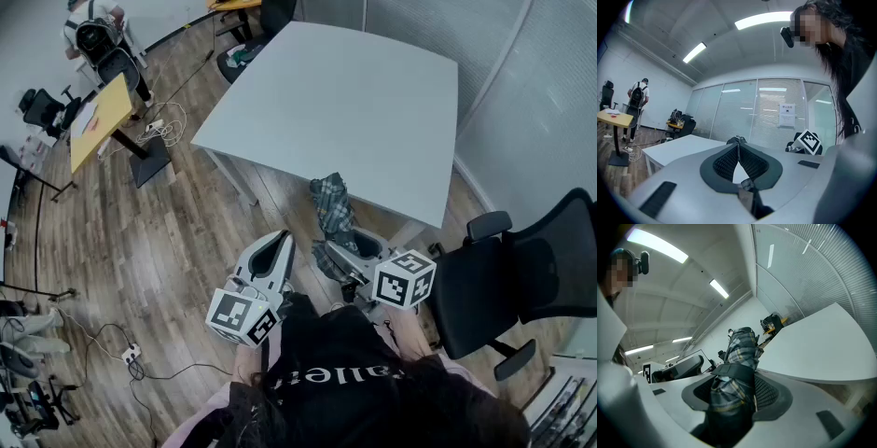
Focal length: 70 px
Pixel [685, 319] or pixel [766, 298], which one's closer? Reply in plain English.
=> Pixel [766, 298], I think.
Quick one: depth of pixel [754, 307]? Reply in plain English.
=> It's 344cm away.
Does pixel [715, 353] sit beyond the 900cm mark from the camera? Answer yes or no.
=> No
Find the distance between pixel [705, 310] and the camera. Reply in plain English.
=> Depth: 363cm.
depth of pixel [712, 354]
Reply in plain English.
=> That's 465cm.
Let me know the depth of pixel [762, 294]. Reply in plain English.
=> Roughly 233cm from the viewpoint.
